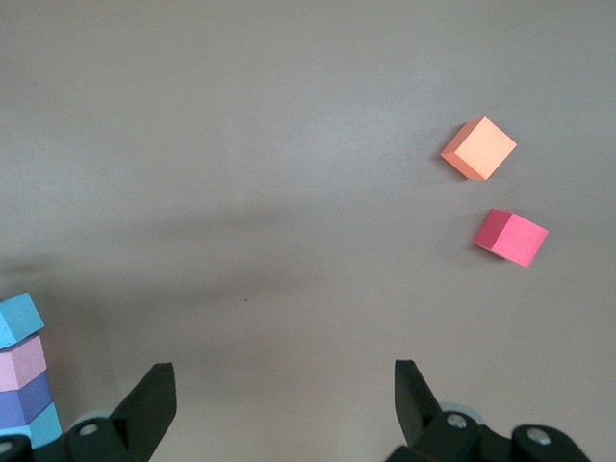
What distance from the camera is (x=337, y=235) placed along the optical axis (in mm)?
582

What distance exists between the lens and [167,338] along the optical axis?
0.61m

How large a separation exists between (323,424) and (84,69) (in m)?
0.68

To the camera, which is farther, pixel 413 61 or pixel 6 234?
pixel 6 234

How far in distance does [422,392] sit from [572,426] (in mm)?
721

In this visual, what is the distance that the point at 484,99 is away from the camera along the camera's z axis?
0.55 m

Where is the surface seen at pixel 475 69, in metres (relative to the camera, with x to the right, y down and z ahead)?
(0.243, -0.239, 0.543)

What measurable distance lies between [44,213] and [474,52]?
69.2 centimetres

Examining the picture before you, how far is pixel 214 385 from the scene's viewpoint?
24.41 inches

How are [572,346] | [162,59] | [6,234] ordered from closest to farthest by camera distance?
1. [162,59]
2. [6,234]
3. [572,346]

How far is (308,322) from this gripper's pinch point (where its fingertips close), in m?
0.45

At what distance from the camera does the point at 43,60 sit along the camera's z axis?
538 millimetres

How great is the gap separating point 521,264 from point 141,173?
57.7 centimetres

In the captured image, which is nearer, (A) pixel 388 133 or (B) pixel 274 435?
(A) pixel 388 133

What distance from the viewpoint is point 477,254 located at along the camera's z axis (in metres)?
0.59

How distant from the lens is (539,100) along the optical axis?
550 millimetres

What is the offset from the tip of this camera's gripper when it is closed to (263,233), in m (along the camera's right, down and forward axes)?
(-0.062, -0.058, 0.417)

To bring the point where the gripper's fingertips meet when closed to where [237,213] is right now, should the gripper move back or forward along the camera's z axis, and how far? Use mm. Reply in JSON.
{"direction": "forward", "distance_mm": 411}

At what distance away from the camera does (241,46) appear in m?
0.54

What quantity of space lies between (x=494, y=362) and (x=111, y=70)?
2.480 ft

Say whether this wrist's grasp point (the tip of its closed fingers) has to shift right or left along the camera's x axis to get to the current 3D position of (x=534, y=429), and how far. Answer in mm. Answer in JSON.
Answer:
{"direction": "right", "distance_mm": 69}

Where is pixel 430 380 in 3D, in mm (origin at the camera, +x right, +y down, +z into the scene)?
(202, 249, 622)

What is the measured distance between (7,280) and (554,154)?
878 mm

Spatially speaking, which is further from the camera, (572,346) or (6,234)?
(572,346)

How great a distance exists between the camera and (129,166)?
563mm

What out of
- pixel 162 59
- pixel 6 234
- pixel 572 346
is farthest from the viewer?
pixel 572 346

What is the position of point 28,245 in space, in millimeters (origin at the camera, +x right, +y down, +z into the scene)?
(-443, 21, 580)
